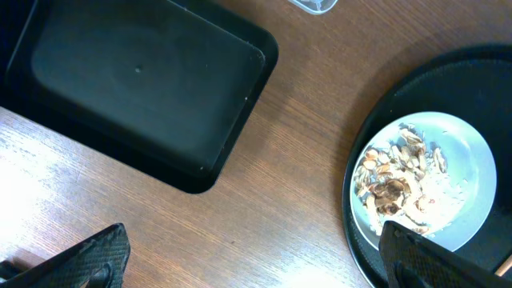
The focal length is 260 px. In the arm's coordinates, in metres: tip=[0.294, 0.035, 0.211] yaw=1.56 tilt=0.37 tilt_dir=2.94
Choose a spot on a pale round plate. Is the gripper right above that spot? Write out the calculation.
Pale round plate: pixel (449, 132)
Going straight down, the gripper lands at: (242, 156)
Error right in the picture ≈ 0.253 m
Error up in the picture ≈ 0.031 m
Picture right, in the arm's axes = (cos(yaw), sin(yaw)) = (cos(1.56), sin(1.56)) = (0.011, 1.000)
Picture up, in the arm's axes = (-sin(yaw), cos(yaw)) = (-1.000, 0.011)
Move = error right × picture right + error up × picture up = 0.253 × (0.011, 1.000) + 0.031 × (-1.000, 0.011) = (-0.028, 0.253) m
New position = tip + move = (0.294, 0.035) + (-0.028, 0.253) = (0.266, 0.288) m
Distance to move = √((-0.028)² + 0.253²) = 0.255 m
Lined up (within 0.02 m)? 0.255 ≥ 0.02, so no
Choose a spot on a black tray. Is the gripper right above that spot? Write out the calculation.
Black tray: pixel (138, 74)
Going straight down, the gripper lands at: (242, 156)
Error right in the picture ≈ -0.119 m
Error up in the picture ≈ 0.093 m
Picture right, in the arm's axes = (cos(yaw), sin(yaw)) = (cos(1.56), sin(1.56)) = (0.011, 1.000)
Picture up, in the arm's axes = (-sin(yaw), cos(yaw)) = (-1.000, 0.011)
Move = error right × picture right + error up × picture up = -0.119 × (0.011, 1.000) + 0.093 × (-1.000, 0.011) = (-0.094, -0.118) m
New position = tip + move = (0.294, 0.035) + (-0.094, -0.118) = (0.200, -0.083) m
Distance to move = √((-0.094)² + (-0.118)²) = 0.151 m
Lined up (within 0.02 m)? 0.151 ≥ 0.02, so no
